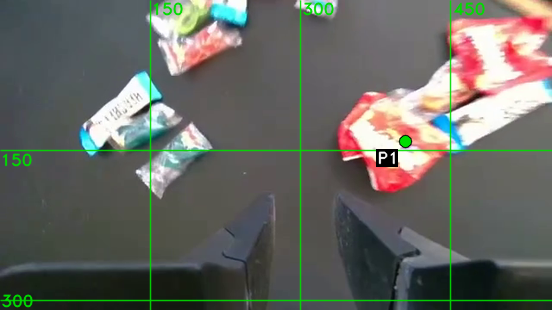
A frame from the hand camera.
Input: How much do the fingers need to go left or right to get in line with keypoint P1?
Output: It's 9.0 centimetres to the right.
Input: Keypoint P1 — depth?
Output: Maybe 22.4 centimetres.
